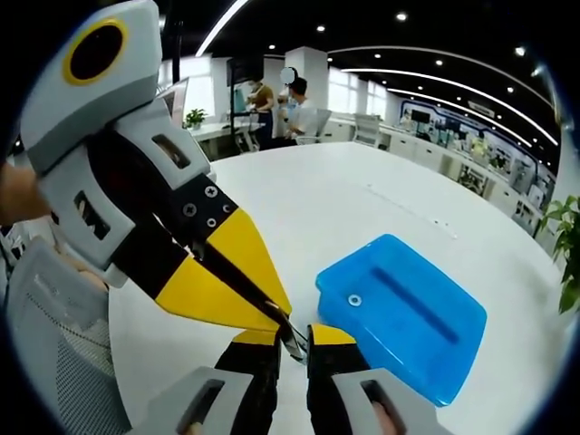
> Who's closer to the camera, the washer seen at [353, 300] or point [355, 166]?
The washer seen at [353, 300].
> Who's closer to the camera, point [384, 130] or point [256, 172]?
Point [256, 172].
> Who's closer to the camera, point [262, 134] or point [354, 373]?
Point [354, 373].
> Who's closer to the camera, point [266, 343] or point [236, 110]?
Point [266, 343].
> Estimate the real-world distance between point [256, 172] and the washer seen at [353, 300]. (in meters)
0.442 metres.
